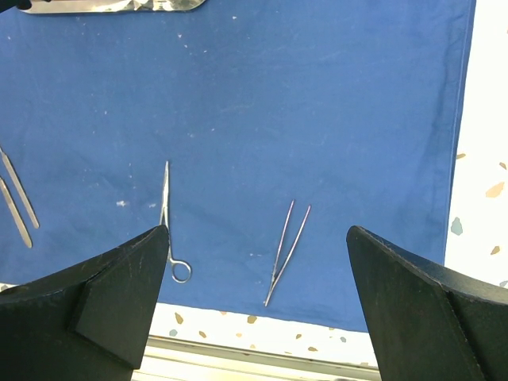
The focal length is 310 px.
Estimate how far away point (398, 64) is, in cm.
31.5
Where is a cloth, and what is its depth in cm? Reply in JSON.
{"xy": [323, 103], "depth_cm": 33.5}
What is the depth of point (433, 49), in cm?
30.7
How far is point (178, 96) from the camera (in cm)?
35.8
